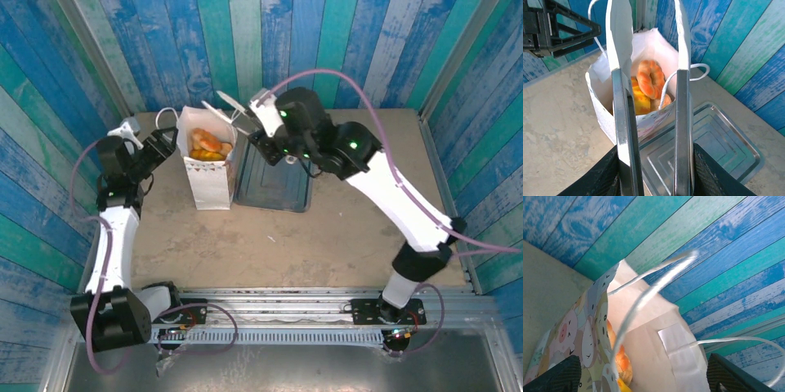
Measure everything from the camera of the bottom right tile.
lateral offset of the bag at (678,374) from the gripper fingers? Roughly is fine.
right 0.05m
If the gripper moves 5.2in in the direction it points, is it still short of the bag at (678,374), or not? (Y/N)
N
